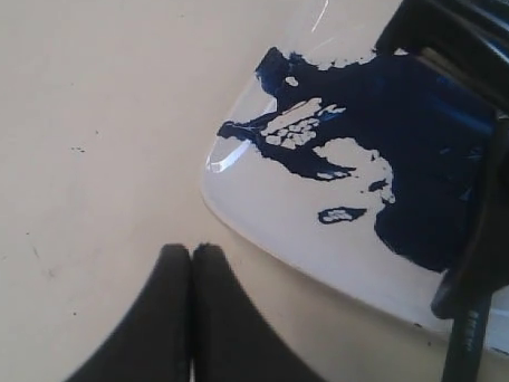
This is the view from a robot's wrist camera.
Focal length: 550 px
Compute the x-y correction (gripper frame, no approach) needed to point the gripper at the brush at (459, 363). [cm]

11 cm to the right, then 9 cm down

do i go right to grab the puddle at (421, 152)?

Yes

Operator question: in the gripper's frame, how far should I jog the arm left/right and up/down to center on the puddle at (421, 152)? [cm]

12 cm to the right, then 4 cm down

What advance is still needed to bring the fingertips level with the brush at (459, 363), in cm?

7 cm

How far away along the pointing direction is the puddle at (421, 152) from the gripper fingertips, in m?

0.17 m

